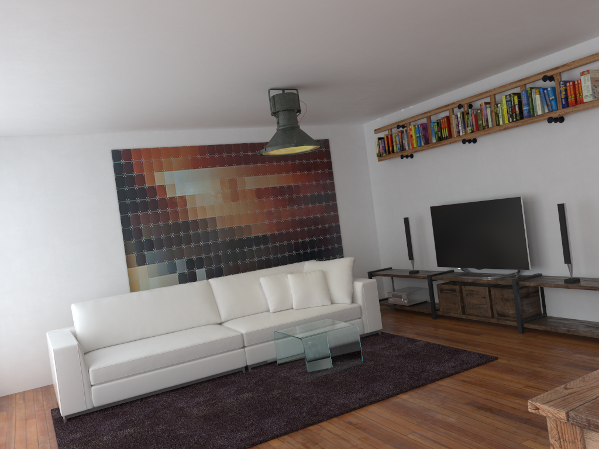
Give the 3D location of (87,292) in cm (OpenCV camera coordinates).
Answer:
(-221, 70, 540)

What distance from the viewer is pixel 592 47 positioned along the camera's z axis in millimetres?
4325

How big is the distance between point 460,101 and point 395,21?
94.1 inches

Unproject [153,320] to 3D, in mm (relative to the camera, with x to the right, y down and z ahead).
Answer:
(-1365, 894, 4850)

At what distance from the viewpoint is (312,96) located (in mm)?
5112

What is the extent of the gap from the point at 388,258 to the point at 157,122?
3.52 m

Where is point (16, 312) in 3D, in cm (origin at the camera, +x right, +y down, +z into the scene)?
(-278, 86, 509)

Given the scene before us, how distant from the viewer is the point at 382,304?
672cm

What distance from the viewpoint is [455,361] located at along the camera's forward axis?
4222mm

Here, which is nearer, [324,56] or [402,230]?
[324,56]

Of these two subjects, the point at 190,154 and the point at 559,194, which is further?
the point at 190,154

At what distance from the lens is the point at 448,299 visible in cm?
568

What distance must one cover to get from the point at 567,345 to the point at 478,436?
1.88m

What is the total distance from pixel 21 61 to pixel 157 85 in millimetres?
1071

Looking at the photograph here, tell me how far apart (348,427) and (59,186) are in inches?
151

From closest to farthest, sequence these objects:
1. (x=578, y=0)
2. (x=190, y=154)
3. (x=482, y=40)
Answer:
(x=578, y=0)
(x=482, y=40)
(x=190, y=154)

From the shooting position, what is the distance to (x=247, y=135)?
635 centimetres

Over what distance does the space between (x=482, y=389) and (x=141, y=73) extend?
326 centimetres

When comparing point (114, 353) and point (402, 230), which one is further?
point (402, 230)

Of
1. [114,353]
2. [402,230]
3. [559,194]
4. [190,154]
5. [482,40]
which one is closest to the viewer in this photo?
[482,40]

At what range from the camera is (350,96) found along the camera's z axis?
5311 millimetres

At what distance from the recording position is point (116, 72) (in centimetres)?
359

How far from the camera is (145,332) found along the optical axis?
4789 millimetres
